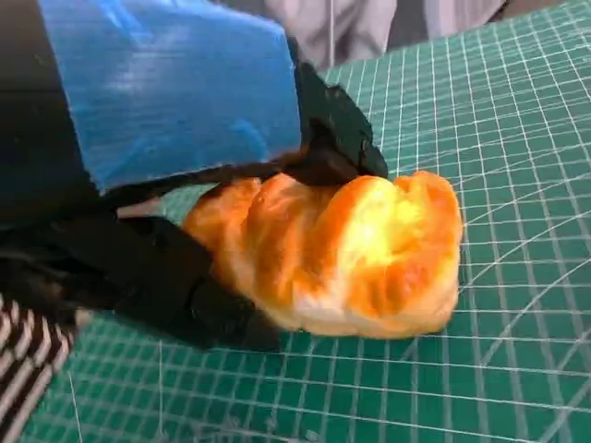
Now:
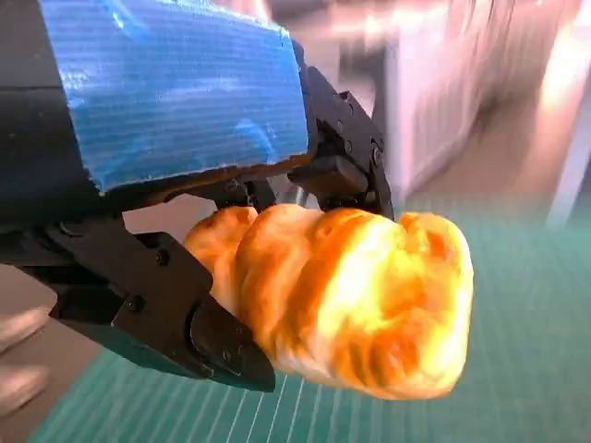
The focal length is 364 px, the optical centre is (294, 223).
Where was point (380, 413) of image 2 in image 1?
hidden
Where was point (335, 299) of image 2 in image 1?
moved
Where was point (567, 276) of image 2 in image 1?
out of view
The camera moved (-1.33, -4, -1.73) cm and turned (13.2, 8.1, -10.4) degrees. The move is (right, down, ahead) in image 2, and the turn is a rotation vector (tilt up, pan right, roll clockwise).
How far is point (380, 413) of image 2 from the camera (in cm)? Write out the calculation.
Same point in image 1: hidden, so can't triangulate
Depth by eye ≈ 16.9 cm
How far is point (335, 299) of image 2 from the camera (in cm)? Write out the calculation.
Same point in image 1: it moved, so can't triangulate
Depth by eye ≈ 9.6 cm
